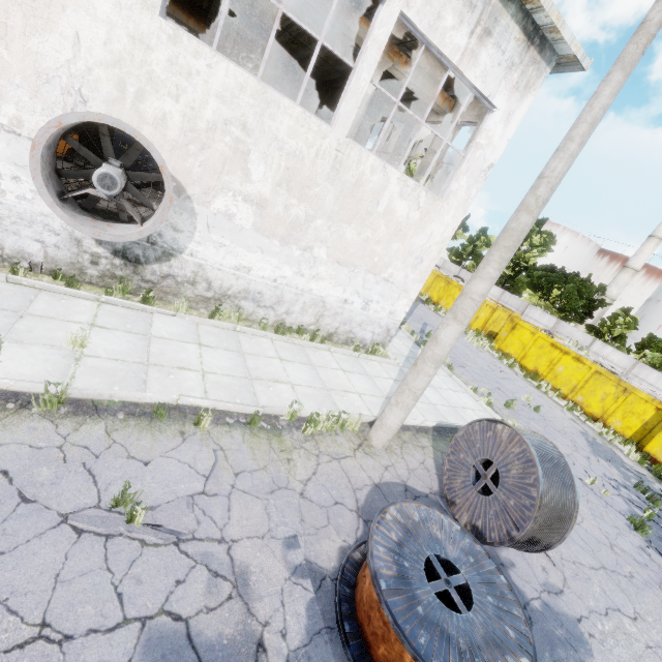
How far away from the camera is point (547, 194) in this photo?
523 cm

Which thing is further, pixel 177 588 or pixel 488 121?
pixel 488 121

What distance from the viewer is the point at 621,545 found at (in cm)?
802

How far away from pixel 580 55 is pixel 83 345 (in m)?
13.5

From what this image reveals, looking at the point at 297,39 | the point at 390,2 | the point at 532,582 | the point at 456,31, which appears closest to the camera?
the point at 532,582

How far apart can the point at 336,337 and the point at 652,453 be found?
1678cm

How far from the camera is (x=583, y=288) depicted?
101 ft

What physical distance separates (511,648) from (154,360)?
6.56m

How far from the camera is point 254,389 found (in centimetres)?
689

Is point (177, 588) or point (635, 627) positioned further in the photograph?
point (635, 627)

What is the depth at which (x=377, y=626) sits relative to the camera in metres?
3.56

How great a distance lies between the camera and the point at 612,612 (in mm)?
5902

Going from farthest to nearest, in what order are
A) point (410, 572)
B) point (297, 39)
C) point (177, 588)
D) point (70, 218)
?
1. point (297, 39)
2. point (70, 218)
3. point (410, 572)
4. point (177, 588)

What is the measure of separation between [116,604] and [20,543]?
3.59 ft

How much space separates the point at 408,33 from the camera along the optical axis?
38.2 feet

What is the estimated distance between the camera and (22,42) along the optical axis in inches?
211

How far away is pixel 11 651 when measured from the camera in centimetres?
258

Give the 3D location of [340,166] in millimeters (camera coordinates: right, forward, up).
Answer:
(245, 8258, 4116)

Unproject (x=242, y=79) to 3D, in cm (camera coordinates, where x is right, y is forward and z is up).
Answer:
(-178, 666, 507)

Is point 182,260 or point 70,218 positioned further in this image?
point 182,260

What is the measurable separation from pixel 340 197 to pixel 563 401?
56.0 ft

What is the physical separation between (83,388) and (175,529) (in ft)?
8.29

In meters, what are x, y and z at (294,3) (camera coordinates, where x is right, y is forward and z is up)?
(-1.53, 13.78, 13.63)
